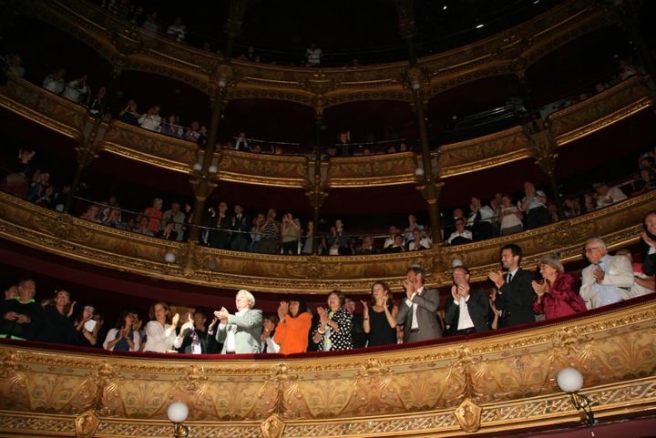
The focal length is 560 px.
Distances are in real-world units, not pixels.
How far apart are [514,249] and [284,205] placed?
11797mm

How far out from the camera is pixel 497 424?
5621 millimetres

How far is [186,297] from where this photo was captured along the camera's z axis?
43.5 feet

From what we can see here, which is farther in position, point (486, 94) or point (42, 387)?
point (486, 94)

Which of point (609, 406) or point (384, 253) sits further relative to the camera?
point (384, 253)

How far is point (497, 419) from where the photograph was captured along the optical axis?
5.66 metres

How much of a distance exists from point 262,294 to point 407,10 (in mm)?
10404

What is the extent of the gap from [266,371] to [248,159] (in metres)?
10.6

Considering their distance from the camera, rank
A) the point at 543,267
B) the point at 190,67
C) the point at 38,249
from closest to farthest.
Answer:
1. the point at 543,267
2. the point at 38,249
3. the point at 190,67

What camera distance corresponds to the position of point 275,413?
649cm

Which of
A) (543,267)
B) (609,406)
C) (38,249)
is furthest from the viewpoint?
(38,249)

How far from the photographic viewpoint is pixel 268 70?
58.4ft

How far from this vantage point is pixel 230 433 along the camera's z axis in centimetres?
653

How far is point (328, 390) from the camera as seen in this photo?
6551mm

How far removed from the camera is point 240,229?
15.0 m

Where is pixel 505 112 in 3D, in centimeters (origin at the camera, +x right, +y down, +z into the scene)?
(571, -343, 1794)

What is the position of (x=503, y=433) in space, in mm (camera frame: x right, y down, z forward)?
(1755, 2151, 5570)

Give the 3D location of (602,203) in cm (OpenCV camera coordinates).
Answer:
(640, -36, 1297)

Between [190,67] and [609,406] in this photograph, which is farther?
[190,67]

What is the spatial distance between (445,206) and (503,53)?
15.9 feet

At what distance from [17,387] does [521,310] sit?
5896 millimetres

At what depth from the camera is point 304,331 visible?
24.4 ft

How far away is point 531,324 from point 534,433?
3.48ft
